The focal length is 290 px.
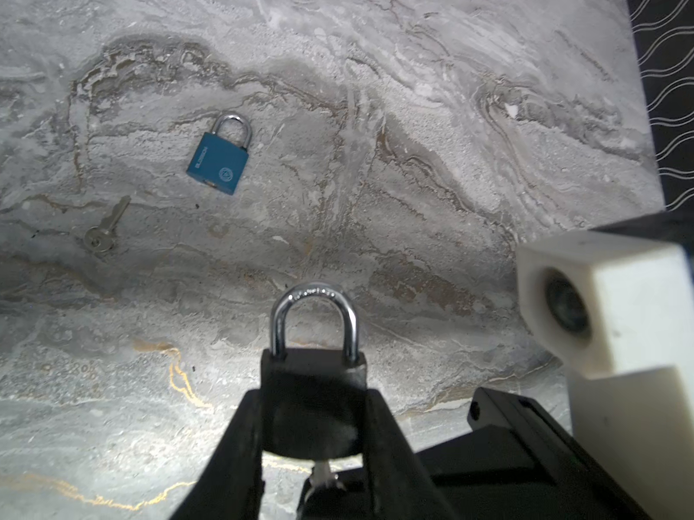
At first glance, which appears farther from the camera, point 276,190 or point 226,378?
point 276,190

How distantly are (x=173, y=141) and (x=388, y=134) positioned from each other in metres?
0.20

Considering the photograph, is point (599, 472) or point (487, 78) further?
point (487, 78)

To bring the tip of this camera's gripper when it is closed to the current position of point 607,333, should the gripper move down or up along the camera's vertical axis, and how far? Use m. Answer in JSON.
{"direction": "up", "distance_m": 0.029}

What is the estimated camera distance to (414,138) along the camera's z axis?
0.31m

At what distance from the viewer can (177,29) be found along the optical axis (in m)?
0.22

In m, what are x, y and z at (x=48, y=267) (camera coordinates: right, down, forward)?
(-0.201, 0.005, 0.175)

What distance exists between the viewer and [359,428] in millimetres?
88

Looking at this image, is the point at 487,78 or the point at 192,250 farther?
the point at 487,78

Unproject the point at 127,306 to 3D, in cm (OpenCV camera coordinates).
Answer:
(-15.7, 3.1, 19.3)

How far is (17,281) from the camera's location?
6.59 inches

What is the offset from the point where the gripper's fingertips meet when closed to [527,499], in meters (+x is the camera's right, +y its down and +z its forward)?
(0.064, 0.021, 0.001)

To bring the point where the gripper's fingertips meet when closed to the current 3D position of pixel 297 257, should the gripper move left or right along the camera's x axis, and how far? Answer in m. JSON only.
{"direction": "left", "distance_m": 0.032}

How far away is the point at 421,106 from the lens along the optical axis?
1.043 ft

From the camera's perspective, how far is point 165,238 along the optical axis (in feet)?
0.68

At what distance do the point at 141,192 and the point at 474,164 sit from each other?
0.33 m

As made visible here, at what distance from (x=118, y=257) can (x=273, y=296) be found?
0.377 ft

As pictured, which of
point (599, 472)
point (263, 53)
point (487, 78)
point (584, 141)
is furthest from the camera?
point (584, 141)

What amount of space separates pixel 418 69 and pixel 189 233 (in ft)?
0.94

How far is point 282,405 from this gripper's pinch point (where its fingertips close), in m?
0.01

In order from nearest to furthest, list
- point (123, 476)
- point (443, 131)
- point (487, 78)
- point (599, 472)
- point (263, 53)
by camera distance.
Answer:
point (599, 472), point (123, 476), point (263, 53), point (443, 131), point (487, 78)

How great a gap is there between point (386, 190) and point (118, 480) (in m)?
0.29

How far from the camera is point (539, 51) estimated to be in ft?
1.35

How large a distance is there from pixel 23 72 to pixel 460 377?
42.9 cm

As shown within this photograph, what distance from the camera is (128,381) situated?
190 millimetres

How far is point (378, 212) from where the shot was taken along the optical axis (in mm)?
285

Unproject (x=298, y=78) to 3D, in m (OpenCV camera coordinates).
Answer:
(-0.047, -0.159, 0.261)
